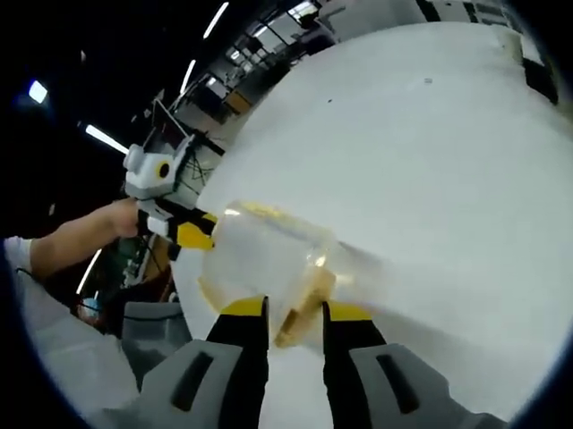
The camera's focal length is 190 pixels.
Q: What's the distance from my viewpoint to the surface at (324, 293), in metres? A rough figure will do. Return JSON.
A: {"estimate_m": 0.12}
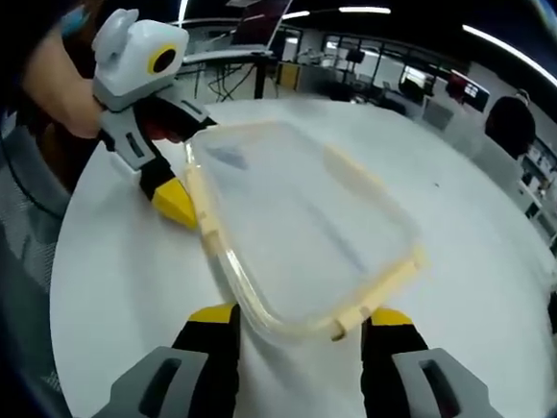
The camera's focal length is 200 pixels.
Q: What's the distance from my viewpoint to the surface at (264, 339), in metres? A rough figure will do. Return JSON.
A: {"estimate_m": 0.11}
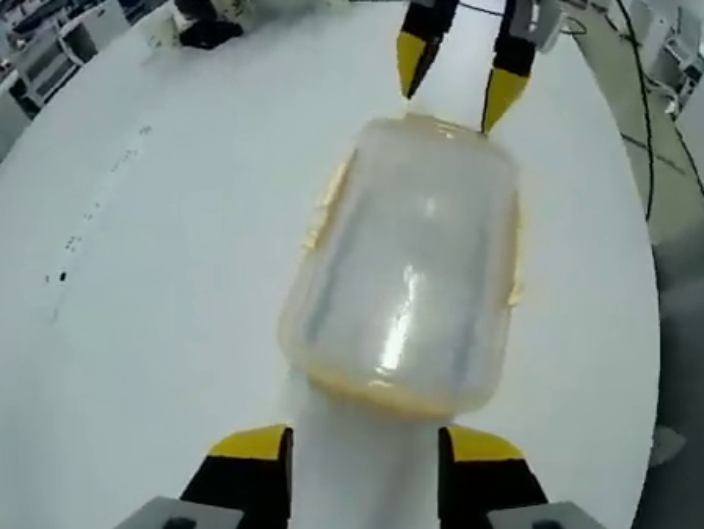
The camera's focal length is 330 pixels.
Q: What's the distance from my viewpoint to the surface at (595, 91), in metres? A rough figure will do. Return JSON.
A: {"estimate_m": 0.36}
